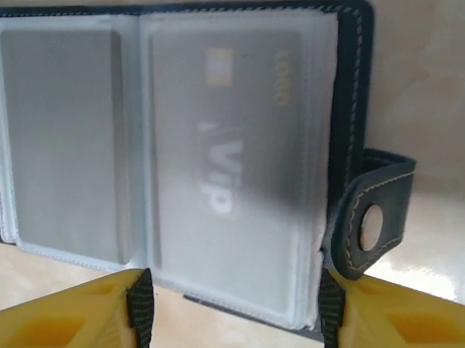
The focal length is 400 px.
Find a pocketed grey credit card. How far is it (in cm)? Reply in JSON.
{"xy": [226, 84], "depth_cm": 12.1}
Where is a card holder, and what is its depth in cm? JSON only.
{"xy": [181, 140], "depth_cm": 13.1}
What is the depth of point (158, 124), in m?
0.133
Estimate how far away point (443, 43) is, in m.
0.110
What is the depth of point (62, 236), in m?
0.159
